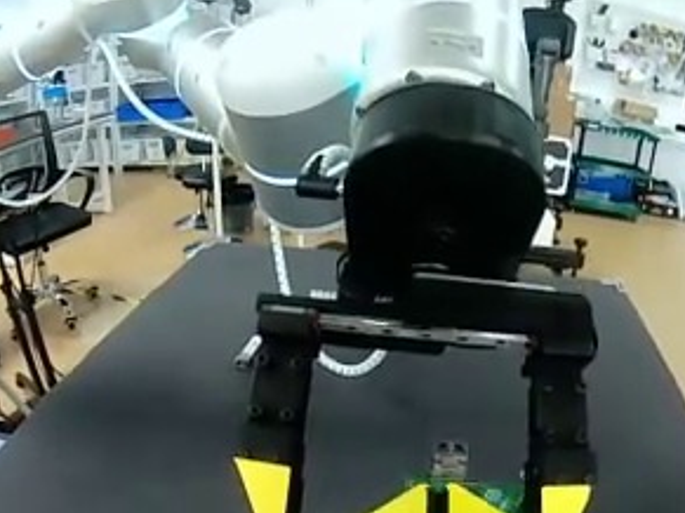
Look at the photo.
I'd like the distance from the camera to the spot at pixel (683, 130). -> Its depth is about 3457mm.
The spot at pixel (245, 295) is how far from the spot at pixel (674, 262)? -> About 3005mm.
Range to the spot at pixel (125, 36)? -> Looks like 541mm.
